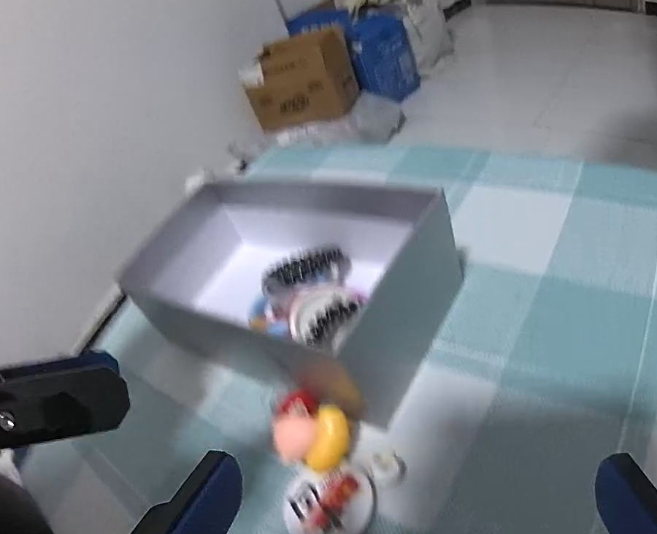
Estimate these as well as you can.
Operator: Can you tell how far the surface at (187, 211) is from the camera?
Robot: 30.1 cm
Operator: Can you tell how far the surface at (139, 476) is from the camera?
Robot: 22.6 cm
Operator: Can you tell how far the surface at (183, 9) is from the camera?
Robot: 103.5 cm
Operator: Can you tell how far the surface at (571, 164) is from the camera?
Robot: 28.0 cm
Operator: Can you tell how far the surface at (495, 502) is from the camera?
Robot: 14.9 cm
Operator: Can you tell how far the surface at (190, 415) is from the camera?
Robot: 24.4 cm
